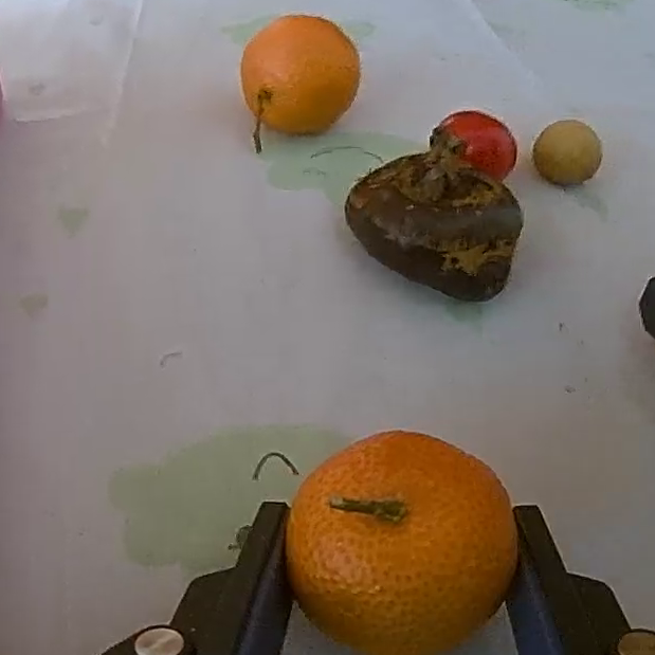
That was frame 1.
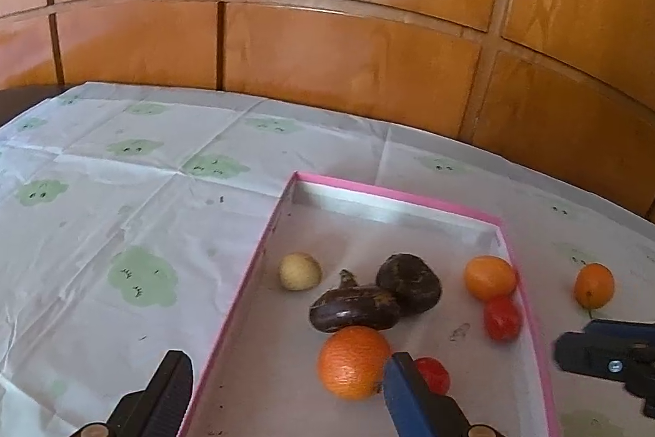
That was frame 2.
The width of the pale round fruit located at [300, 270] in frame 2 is 2.8 centimeters.
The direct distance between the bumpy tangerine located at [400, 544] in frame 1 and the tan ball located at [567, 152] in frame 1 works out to 16.8 centimeters.
